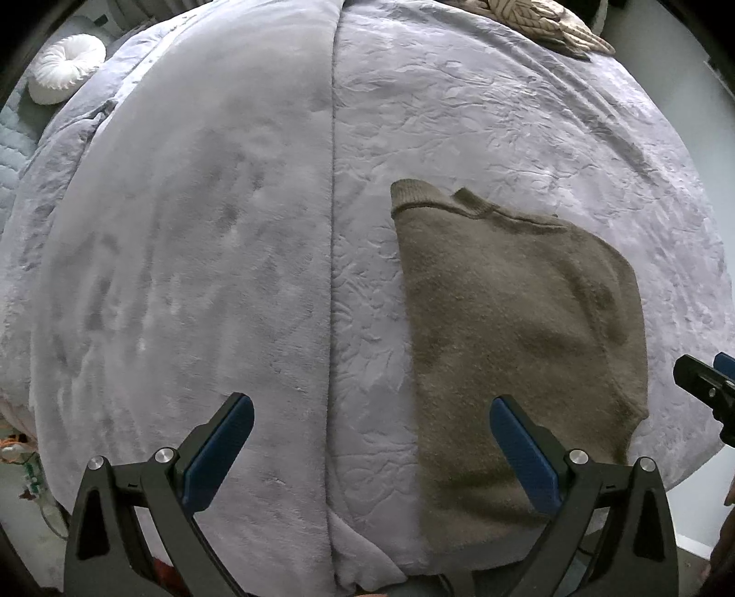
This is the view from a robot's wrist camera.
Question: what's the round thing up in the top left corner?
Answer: it's a white round cushion with a pleated look.

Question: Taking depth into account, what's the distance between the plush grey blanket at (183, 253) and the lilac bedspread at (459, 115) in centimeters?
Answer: 31.3

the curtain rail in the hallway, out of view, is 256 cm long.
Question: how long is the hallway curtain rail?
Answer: the hallway curtain rail is 256 cm long.

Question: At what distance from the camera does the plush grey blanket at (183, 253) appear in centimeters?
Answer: 20.9

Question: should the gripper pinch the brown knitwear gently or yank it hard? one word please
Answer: gently

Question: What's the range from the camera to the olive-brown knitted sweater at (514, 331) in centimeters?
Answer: 17.2

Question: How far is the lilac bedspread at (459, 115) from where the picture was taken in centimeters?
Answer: 24.6

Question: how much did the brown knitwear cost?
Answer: can't tell from the photo

